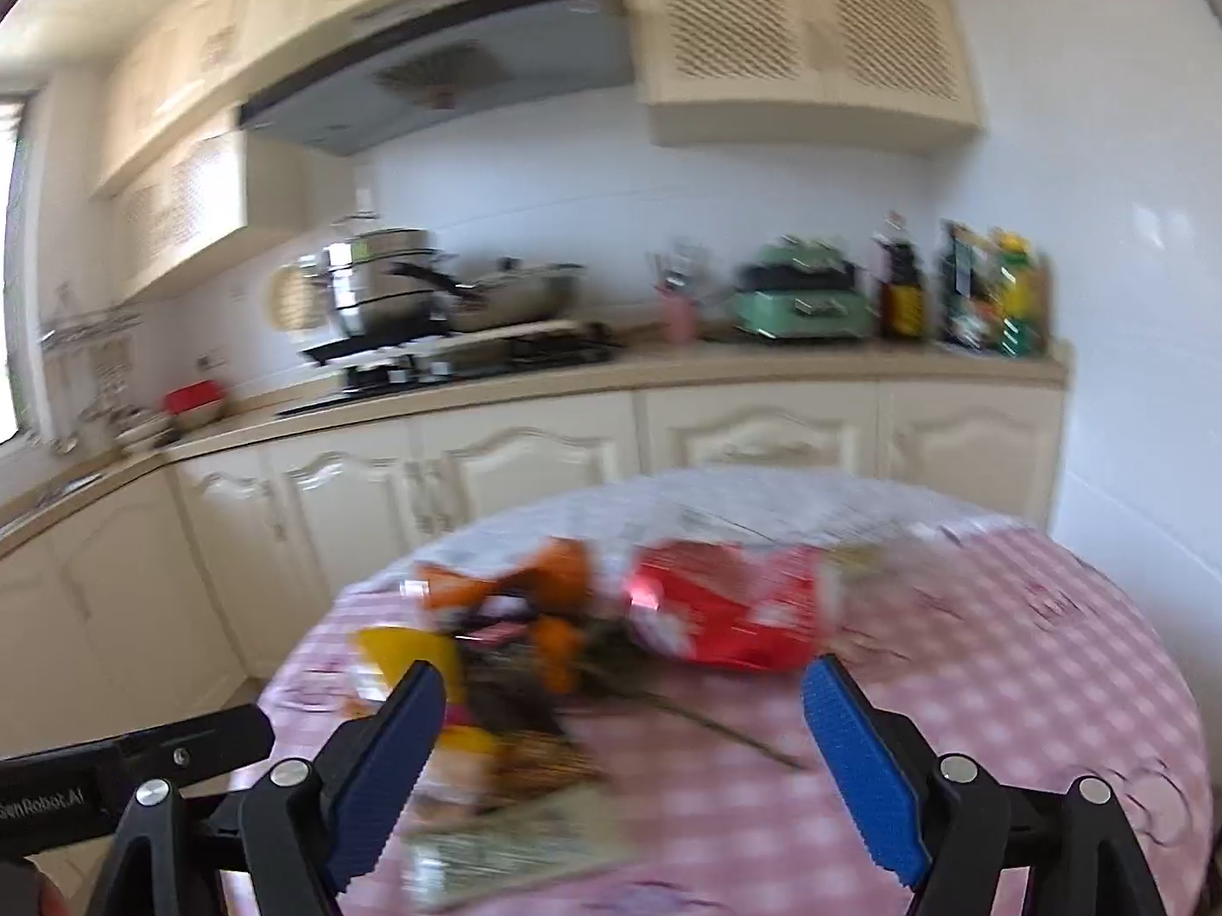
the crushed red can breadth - 9.2 cm
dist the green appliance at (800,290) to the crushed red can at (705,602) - 79.7 cm
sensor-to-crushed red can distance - 25.5 cm
